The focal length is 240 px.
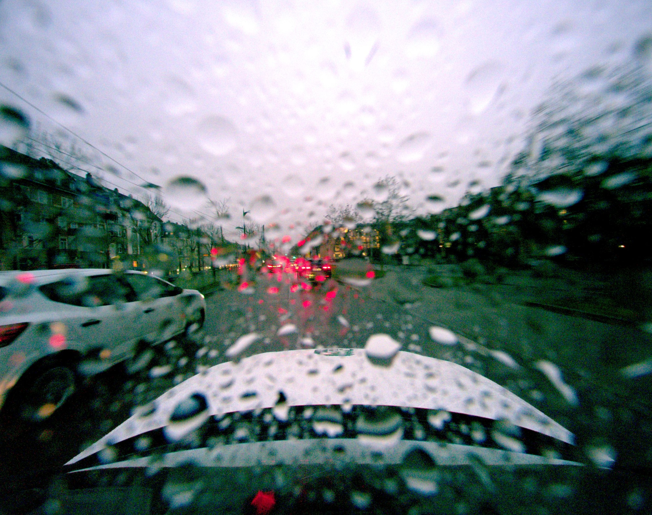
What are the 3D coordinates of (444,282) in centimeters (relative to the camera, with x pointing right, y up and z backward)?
(530, -122, -1136)

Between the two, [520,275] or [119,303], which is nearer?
[119,303]

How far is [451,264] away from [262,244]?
95.9 feet

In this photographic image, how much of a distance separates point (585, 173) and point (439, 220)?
18777 millimetres

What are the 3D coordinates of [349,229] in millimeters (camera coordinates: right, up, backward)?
(2589, 3510, -33026)

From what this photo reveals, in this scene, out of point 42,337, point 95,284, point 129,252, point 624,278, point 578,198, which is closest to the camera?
point 42,337

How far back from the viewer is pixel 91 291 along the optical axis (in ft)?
9.96

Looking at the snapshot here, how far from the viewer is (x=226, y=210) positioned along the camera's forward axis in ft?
57.8

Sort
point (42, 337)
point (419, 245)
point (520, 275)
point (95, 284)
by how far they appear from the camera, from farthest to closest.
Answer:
point (419, 245) > point (520, 275) > point (95, 284) > point (42, 337)

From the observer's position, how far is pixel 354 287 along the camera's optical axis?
13.0 metres

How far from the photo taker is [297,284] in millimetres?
13394

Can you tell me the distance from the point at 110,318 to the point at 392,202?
18.7 m

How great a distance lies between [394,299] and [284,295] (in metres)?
4.76

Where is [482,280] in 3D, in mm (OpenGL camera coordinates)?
(7255, -1152, -11686)

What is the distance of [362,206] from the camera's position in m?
20.4

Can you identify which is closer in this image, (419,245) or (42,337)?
(42,337)

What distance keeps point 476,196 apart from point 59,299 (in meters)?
23.7

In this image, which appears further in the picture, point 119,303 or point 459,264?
point 459,264

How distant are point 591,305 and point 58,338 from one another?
935 cm

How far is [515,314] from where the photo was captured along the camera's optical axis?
5838 millimetres

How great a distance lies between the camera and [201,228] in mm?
39002

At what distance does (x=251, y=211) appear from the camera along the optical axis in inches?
938

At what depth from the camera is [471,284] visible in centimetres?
1082
